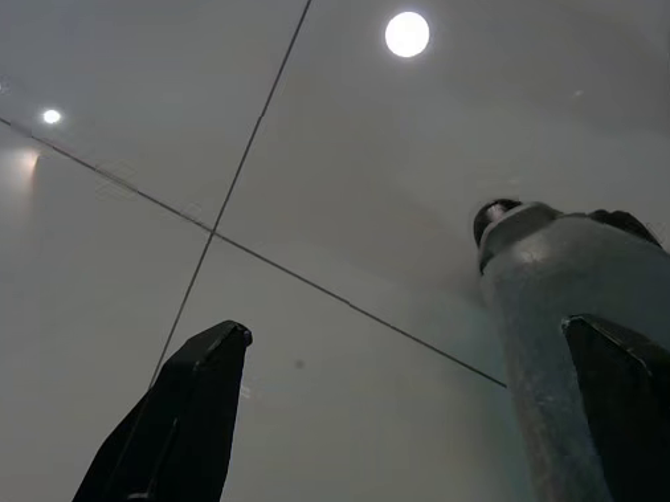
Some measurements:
### Estimate depth: the spot at pixel [231, 129]. Reply in plain English.
The camera sees the spot at pixel [231, 129] at a depth of 61.7 cm.

### How much distance separates the camera from the spot at pixel [290, 176]? Reply in plain English.
From where the picture was taken, the spot at pixel [290, 176] is about 61.3 cm away.

### From where this photo was taken, how far away is the spot at pixel [212, 237]? Reply in plain English.
Looking through the camera, the spot at pixel [212, 237] is about 64.0 cm away.

### What's the camera depth reading for the spot at pixel [364, 241]? Reply in plain English.
The spot at pixel [364, 241] appears at a camera distance of 60.9 cm.

### Depth estimate for the spot at pixel [416, 342], please. Reply in plain English.
Relative to the camera, the spot at pixel [416, 342] sits at a depth of 62.0 cm.

### How much distance separates the camera from the spot at pixel [76, 182]? Reply in plain English.
From the viewpoint of this photo, the spot at pixel [76, 182] is 65.7 cm away.

